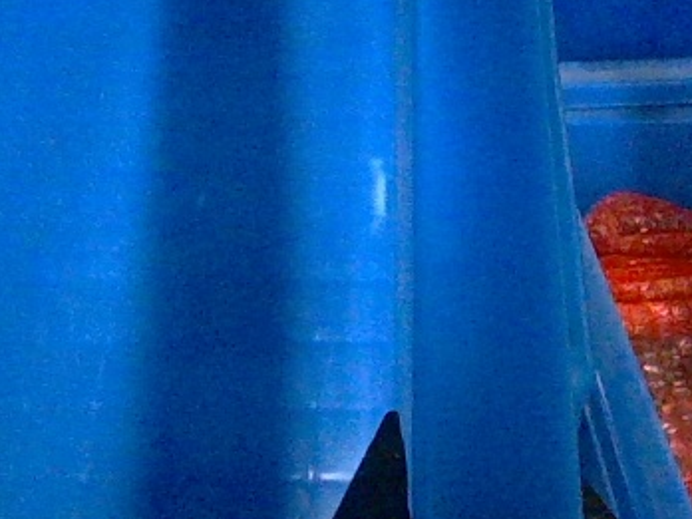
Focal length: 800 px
How far away does the spot at (54, 422) sit from the point where this was shot?
Answer: 9.3 inches
depth check: the spot at (215, 394) vs the spot at (263, 6), which is farther
Answer: The spot at (263, 6)
what depth is the spot at (319, 502) at
Answer: 8.7 inches
the camera and the spot at (303, 514) more than 4 inches apart? Return a boolean.
Answer: True
The spot at (156, 354) is less than 6 inches from camera, true? Return a boolean.
Answer: False
